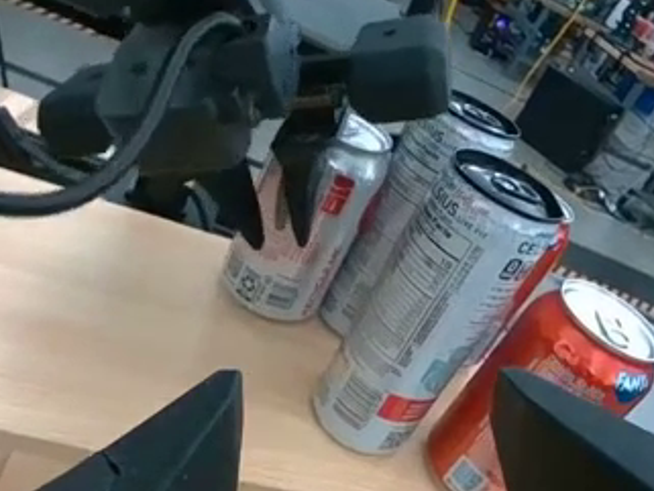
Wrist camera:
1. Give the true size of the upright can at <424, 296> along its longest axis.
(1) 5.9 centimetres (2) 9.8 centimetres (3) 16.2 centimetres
3
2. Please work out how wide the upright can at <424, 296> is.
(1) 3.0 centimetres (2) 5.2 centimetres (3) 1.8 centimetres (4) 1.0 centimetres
2
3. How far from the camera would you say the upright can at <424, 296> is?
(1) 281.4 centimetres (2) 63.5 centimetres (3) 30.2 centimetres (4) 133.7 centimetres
3
